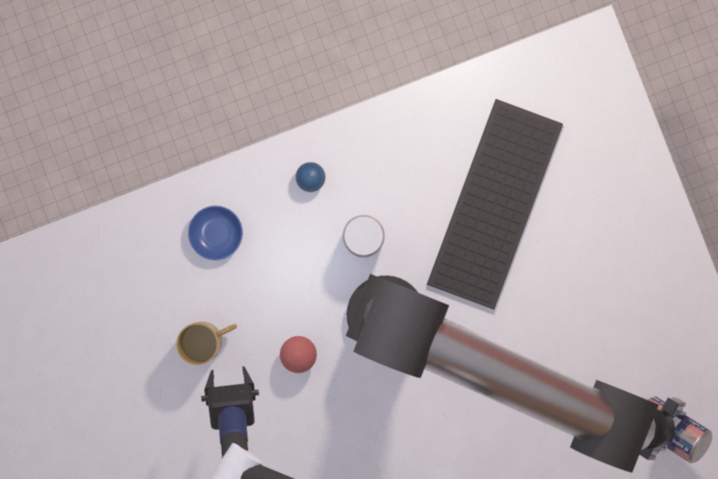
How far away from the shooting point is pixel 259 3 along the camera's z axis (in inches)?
151.52

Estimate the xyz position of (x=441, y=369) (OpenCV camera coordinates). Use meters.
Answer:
(0.123, 0.193, 2.389)

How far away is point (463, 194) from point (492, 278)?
15.9cm

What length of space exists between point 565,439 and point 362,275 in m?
0.47

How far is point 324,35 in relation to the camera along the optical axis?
12.621ft

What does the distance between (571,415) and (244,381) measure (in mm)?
560

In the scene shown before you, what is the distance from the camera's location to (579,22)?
114.43 inches

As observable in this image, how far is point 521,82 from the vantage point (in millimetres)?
2905

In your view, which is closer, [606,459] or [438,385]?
[606,459]

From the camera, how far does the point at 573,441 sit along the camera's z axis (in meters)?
2.56

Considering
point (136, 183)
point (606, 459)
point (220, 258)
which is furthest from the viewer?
point (136, 183)

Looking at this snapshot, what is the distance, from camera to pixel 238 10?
12.626ft

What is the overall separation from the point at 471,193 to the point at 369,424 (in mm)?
455

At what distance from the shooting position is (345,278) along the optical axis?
2898 mm

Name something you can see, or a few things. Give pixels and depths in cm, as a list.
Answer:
- mug (200,342): 289.3 cm
- ball (298,354): 282.9 cm

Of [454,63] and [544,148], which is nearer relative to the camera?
[544,148]

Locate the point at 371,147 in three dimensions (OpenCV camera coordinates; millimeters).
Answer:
(22, -167, 2903)

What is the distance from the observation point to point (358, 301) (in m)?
2.86
